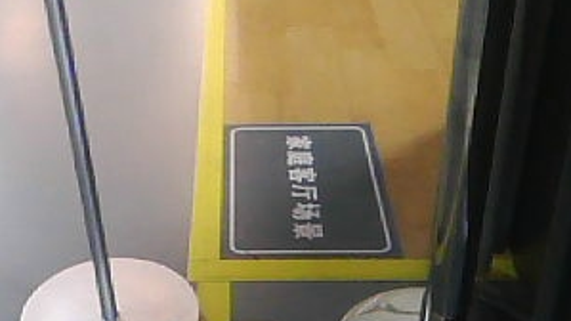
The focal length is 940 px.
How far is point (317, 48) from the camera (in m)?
2.303
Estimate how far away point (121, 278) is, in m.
1.503
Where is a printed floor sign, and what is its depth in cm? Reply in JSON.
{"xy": [300, 192], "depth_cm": 177.3}
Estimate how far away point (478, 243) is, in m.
1.206
